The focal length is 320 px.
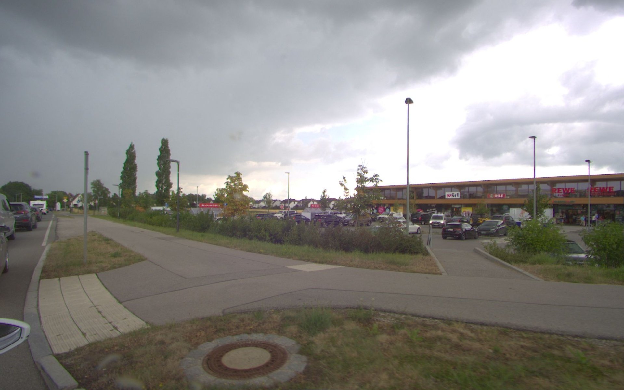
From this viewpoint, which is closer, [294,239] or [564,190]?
[294,239]

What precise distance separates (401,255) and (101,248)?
31.8 feet

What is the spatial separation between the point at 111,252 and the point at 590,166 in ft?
161

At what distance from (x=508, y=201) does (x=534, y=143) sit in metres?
35.6

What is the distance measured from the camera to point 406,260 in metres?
8.49

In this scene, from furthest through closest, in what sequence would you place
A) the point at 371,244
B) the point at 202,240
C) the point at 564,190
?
1. the point at 564,190
2. the point at 202,240
3. the point at 371,244

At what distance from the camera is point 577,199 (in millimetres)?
49989

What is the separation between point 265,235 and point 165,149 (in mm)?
70354

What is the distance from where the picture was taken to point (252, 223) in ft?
60.3

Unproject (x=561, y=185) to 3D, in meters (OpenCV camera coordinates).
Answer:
(45.75, -2.71, 58.66)

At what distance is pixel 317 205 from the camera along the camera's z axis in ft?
173

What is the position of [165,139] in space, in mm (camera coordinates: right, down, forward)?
(-35057, -13994, 76140)

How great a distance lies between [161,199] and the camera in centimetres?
7462

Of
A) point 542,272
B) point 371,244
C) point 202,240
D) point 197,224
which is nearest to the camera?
point 542,272

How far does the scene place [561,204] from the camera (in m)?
54.9

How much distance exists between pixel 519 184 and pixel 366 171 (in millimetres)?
61900

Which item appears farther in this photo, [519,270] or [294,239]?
[294,239]

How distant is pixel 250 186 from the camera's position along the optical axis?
87.2 feet

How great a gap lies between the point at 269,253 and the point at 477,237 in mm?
24436

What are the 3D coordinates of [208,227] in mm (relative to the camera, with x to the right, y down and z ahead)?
(-8308, 2056, 25466)

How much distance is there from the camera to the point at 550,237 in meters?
11.2

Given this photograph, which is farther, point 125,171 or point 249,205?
point 125,171

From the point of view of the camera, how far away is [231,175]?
25466mm
